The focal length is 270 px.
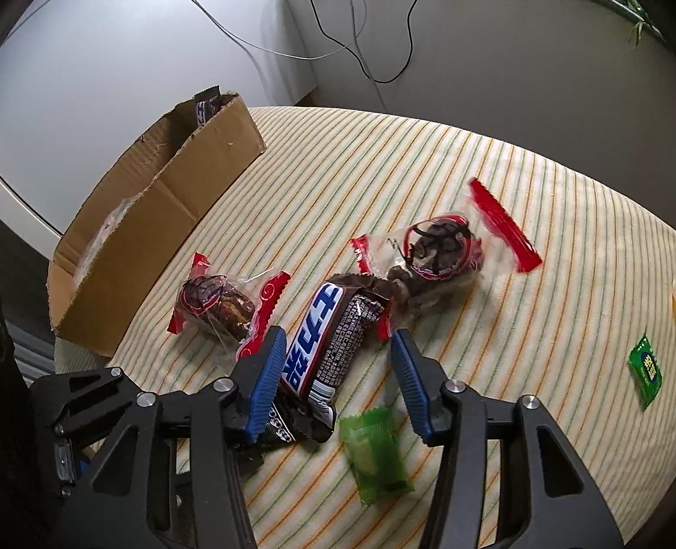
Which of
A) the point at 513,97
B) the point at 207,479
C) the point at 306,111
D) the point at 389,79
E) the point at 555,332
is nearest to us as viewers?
the point at 207,479

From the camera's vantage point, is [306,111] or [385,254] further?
[306,111]

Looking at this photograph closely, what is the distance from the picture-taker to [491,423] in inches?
2.46

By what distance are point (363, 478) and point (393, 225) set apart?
0.138m

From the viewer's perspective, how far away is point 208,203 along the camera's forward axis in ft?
0.668

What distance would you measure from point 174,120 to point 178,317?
27.5 cm

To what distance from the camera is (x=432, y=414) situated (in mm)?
68

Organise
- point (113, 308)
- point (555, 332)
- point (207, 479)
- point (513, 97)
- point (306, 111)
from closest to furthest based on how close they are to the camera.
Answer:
point (207, 479) → point (555, 332) → point (113, 308) → point (306, 111) → point (513, 97)

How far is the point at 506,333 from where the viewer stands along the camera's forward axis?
0.112 meters

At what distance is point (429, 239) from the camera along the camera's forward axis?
115 millimetres

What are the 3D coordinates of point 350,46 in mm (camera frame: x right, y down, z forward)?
(27, -474, 408)

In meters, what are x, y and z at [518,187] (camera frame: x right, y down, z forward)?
(0.123, -0.058, 0.144)

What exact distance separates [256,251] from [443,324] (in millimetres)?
124

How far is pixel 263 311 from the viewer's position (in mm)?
135

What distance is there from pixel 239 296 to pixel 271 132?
19.7cm

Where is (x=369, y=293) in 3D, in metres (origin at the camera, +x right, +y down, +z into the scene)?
(0.014, 0.008, 0.117)

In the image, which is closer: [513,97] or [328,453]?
[328,453]

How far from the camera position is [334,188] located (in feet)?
0.594

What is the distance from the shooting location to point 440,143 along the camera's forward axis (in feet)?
0.584

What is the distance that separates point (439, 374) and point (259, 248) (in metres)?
0.136

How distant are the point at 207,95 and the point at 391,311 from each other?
10.01 inches

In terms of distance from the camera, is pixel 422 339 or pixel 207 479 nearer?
pixel 207 479

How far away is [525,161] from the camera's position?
152 millimetres
